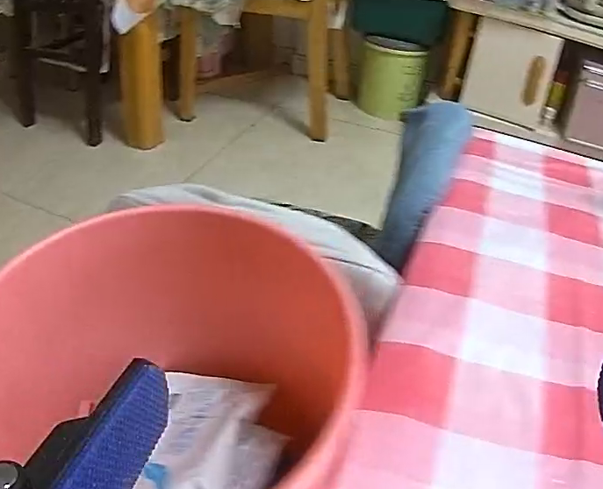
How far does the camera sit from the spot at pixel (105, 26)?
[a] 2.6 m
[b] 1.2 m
b
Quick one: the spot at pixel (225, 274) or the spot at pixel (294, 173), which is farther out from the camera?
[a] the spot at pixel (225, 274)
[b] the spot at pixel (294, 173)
b
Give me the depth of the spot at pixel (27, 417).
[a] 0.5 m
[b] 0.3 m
b
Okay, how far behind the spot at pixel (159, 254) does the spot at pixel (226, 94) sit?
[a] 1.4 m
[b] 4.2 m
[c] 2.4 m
a
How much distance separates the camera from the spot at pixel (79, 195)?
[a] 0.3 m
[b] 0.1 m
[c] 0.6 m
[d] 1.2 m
d
